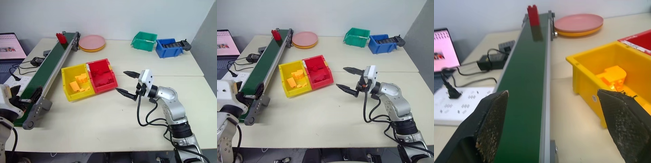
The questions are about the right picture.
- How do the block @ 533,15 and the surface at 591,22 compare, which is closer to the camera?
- Pretty sure it's the block @ 533,15.
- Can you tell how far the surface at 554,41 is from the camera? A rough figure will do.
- It's 51 cm away.
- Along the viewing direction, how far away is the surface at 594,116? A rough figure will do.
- 24 cm or so.
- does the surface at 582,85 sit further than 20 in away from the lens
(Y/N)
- N
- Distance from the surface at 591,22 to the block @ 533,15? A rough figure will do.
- Straight line: 26 cm.
